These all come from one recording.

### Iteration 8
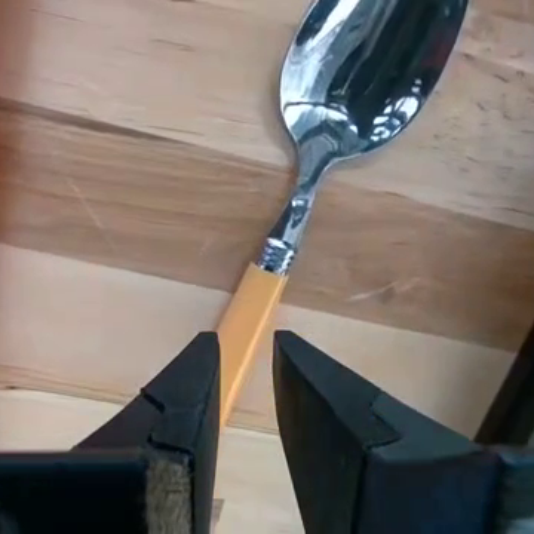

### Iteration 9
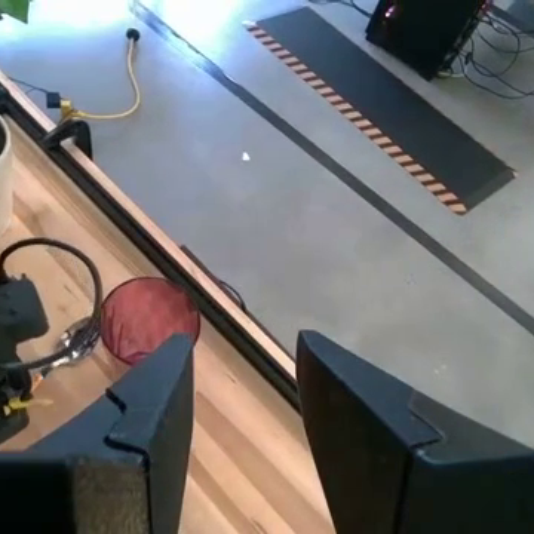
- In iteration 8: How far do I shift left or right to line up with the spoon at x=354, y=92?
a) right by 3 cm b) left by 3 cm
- a) right by 3 cm
